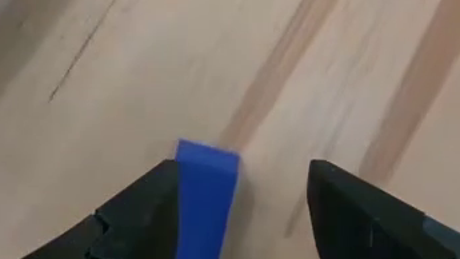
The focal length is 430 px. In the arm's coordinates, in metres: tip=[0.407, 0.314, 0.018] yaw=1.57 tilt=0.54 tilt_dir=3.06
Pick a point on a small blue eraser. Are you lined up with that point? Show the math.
Small blue eraser: at (206, 212)
Where the gripper would land: (243, 182)
Offset right in the image ≈ -0.011 m
Offset up in the image ≈ -0.008 m
Image right, in the arm's axes = (cos(yaw), sin(yaw)) = (cos(1.57), sin(1.57)) = (0.001, 1.000)
Image up, in the arm's axes = (-sin(yaw), cos(yaw)) = (-1.000, 0.001)
Move = offset right · image right + offset up · image up = -0.011 · (0.001, 1.000) + (-0.008) · (-1.000, 0.001) = (0.008, -0.011) m
Target = tip + move = (0.407, 0.314) + (0.008, -0.011) = (0.415, 0.303) m
Length of the move = √(0.008² + (-0.011)²) = 0.014 m
Lined up (within 0.02 m)? 0.014 < 0.02, so yes
